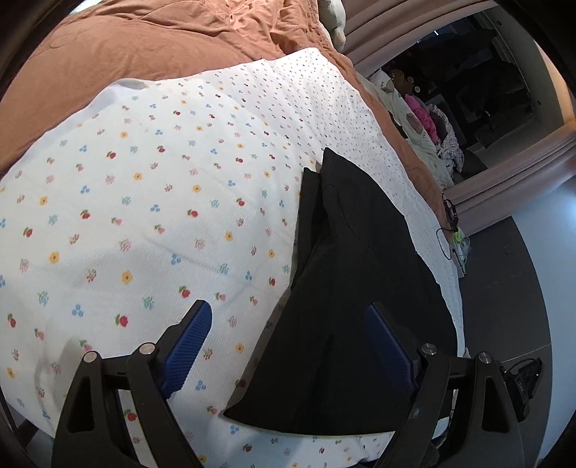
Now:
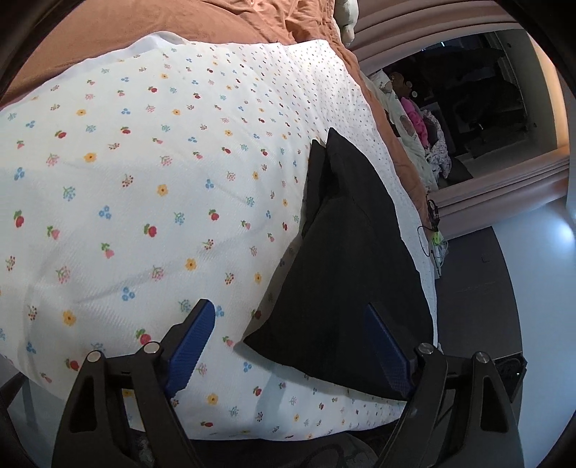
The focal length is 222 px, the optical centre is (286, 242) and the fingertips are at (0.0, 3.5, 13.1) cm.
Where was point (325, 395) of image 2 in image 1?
[327, 440]
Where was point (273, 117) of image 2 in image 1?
[255, 151]
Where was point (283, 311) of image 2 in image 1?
[270, 369]
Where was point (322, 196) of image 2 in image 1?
[314, 238]
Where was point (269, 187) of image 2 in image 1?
[249, 242]
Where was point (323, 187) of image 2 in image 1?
[316, 223]
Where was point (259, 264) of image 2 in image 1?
[240, 333]
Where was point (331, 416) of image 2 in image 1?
[335, 457]
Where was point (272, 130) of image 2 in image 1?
[252, 169]
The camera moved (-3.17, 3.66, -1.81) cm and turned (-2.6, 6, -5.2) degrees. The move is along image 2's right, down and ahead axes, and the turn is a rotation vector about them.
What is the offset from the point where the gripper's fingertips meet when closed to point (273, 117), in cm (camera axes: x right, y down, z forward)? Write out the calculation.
Match in image 1: (255, 151)
Lens distortion: noticeable, but triangulation still works here
With the camera's turn undone = (255, 151) rotated by (2.6, -6, 5.2) degrees = (239, 134)
Shift in x = 239 - 273 = -34 px
Pixels from centre = 239 - 286 = -47 px
Depth = (focal length * move right - pixels from centre * move ahead) / shift = (222 * (-3.17) - (-47) * (-1.81)) / (-34) = (-703.74 - 85.07) / (-34) = -788.81 / (-34) = 23.2 cm
Right of the camera ≈ -1.5 cm
Down from the camera ≈ -14.8 cm
From the fingertips = (right, down, depth) - fingertips = (-1.5, -14.8, 23.2) - (0.0, 3.5, 13.1) = (-1.5, -18.3, 10.1) cm
Would the fingertips close on that exact spot? no
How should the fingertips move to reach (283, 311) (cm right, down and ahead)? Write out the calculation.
Match in image 1: (270, 369)
Lens distortion: too large to triangulate
Depth ≈ 14.0 cm
Right of the camera = (x - centre x) * depth / focal length = (283 - 286) * 14.0 / 222 = -0.2 cm
Down from the camera = (y - centre y) * depth / focal length = (311 - 242) * 14.0 / 222 = 4.4 cm
From the fingertips = (right, down, depth) - fingertips = (-0.2, 4.4, 14.0) - (0.0, 3.5, 13.1) = (-0.2, 0.9, 0.9) cm
Would the fingertips close on that exact spot? maybe
